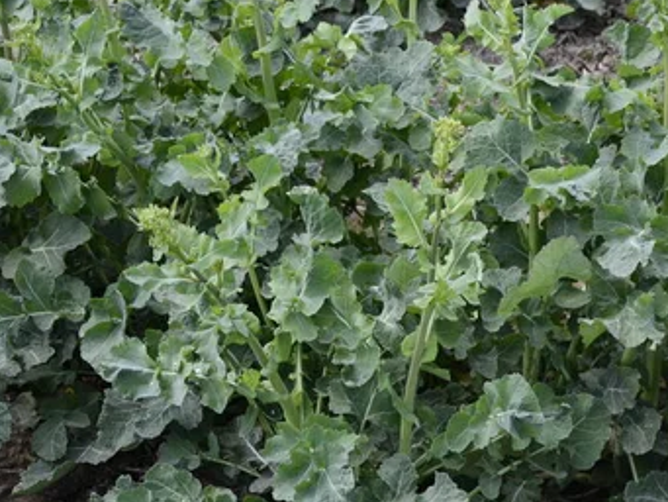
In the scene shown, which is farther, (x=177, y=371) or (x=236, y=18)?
(x=236, y=18)

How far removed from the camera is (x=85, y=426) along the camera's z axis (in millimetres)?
3478

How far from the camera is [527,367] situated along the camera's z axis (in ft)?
11.1

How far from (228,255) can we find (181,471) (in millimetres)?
439

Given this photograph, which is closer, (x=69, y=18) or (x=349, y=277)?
(x=349, y=277)

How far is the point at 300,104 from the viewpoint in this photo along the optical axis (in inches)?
142

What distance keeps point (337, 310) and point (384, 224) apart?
688 mm

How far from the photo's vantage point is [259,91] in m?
3.65

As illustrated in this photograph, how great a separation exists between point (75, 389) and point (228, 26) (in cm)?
92

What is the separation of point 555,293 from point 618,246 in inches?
8.1

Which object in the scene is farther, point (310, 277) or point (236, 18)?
point (236, 18)

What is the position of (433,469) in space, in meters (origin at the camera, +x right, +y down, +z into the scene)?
(0.19, 0.41, 3.20)

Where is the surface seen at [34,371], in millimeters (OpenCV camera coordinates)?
(-625, 252, 3542)

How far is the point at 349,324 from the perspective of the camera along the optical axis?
308cm

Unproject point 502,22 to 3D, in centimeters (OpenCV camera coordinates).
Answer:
(32, -44, 323)

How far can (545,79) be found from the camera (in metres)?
3.34

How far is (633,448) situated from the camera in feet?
10.7

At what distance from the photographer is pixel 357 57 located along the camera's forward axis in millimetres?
3679

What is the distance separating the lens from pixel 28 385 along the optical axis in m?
3.68

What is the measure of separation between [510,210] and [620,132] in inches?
13.8

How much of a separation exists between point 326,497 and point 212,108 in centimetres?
106
